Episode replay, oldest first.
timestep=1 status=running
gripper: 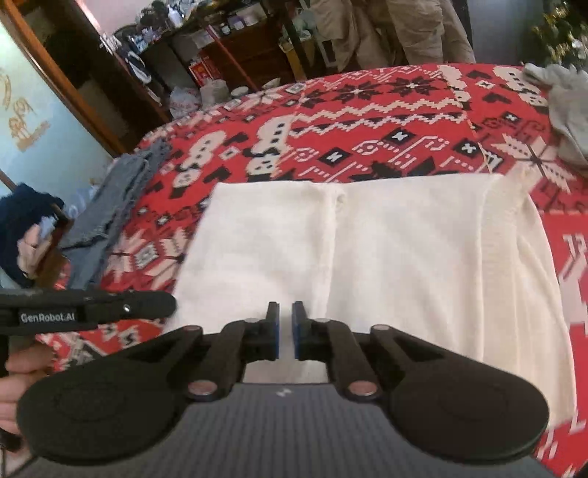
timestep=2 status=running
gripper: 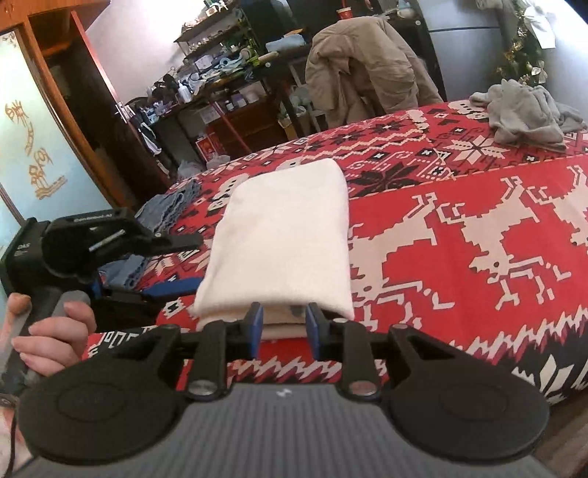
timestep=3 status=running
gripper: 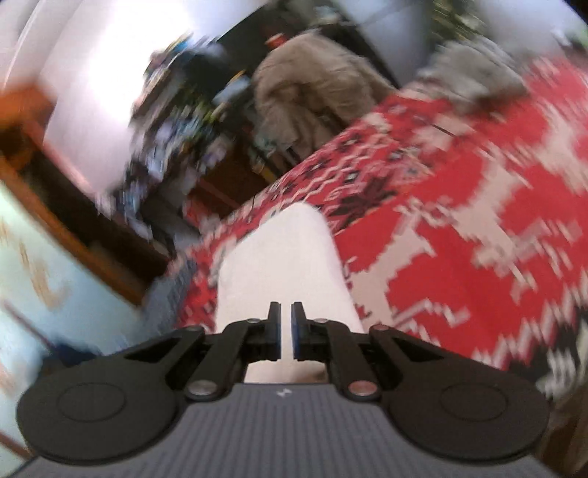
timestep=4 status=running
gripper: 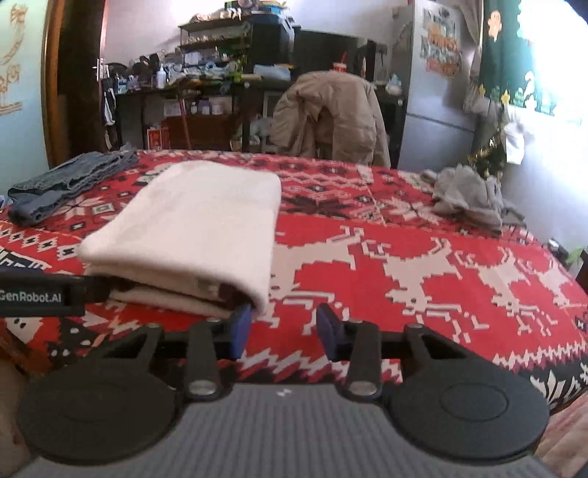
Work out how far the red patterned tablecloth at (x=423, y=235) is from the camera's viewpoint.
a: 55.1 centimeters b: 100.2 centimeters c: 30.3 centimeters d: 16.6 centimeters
c
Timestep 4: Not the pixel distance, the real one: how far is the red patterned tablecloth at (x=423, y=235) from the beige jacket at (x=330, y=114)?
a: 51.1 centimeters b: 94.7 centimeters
b
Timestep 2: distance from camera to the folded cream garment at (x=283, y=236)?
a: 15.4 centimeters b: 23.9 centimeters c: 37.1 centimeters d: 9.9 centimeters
b
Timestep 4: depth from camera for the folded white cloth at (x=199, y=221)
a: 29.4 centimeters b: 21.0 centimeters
b
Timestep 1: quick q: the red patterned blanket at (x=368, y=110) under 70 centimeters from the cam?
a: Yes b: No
a
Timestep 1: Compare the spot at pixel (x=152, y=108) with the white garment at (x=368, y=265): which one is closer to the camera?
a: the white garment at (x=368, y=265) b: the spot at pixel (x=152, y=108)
a
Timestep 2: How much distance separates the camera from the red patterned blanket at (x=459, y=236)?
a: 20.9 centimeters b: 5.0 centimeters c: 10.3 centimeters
a
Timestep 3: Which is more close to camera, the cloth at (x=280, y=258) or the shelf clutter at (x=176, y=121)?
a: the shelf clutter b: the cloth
b
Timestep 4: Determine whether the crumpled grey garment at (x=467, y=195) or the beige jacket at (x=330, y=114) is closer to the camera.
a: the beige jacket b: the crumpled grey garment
b
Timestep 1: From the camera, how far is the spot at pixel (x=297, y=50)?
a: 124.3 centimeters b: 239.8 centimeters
a
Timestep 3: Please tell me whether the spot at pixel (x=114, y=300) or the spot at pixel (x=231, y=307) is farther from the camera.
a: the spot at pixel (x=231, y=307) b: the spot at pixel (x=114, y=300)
b
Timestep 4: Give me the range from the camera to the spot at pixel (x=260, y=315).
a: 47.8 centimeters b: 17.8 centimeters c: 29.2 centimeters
b
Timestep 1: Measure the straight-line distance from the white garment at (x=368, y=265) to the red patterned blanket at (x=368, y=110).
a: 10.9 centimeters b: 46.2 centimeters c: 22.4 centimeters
c
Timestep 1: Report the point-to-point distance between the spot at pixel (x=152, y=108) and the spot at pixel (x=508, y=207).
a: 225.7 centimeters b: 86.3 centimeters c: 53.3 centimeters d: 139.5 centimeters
a
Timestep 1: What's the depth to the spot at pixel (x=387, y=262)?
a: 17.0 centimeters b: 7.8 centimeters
a
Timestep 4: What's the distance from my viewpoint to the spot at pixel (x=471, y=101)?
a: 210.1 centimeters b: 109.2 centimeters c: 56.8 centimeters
b
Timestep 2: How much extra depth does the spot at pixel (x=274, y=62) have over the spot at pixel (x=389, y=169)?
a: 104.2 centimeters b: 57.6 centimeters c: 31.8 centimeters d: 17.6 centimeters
a
